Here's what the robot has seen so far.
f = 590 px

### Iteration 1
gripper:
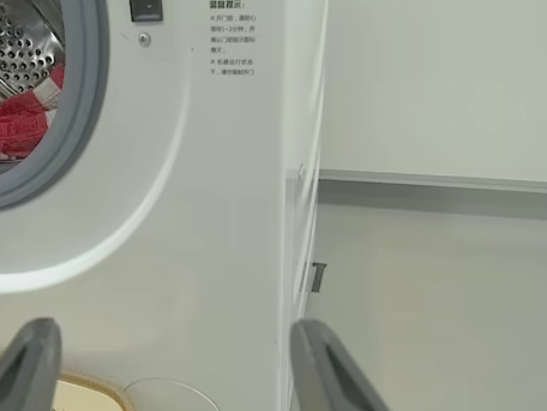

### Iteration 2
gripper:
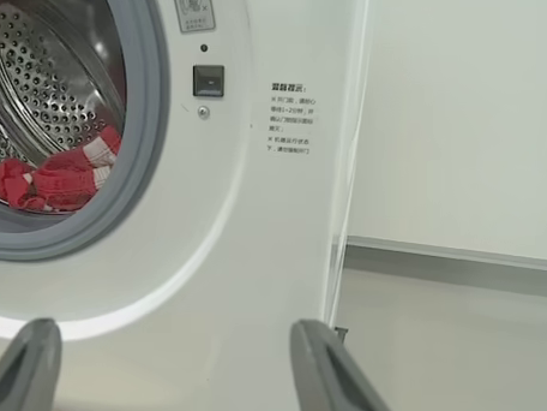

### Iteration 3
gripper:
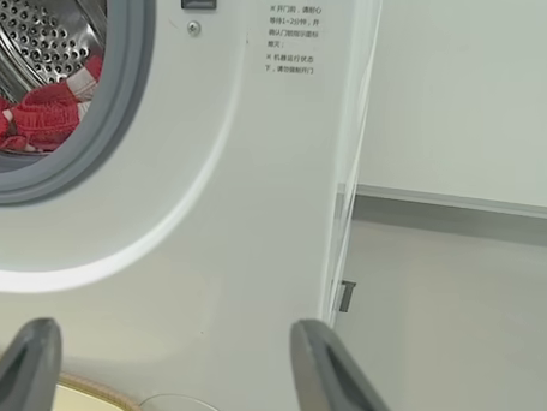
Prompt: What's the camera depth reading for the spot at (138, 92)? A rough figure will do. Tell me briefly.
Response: Depth: 42 cm.

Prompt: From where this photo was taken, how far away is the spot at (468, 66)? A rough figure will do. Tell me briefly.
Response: Depth: 98 cm.

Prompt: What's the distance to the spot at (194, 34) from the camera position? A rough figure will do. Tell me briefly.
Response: Around 40 cm.

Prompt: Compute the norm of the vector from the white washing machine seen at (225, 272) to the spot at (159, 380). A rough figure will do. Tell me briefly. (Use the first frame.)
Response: Around 15 cm, point to point.

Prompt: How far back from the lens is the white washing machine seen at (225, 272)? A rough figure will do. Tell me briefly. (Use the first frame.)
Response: 48 cm.

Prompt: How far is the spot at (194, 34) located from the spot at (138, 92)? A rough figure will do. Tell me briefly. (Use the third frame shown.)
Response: 6 cm or so.

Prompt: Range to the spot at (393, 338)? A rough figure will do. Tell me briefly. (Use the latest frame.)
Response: Maybe 85 cm.

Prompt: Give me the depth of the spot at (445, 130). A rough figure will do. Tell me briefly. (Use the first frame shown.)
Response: Approximately 107 cm.

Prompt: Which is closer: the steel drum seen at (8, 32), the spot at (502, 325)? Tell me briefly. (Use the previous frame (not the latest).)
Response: The steel drum seen at (8, 32), it seems.

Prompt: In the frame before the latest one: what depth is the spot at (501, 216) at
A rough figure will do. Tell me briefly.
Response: Around 108 cm.

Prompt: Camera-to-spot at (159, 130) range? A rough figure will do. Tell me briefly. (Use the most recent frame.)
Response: I'd estimate 43 cm.

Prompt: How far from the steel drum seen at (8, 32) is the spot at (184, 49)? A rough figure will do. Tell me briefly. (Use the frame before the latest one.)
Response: That's roughly 55 cm.

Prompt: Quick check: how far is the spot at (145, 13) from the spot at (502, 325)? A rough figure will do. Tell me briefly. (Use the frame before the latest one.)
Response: 85 cm

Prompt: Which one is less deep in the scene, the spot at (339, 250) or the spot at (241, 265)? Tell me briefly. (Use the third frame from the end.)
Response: The spot at (241, 265).

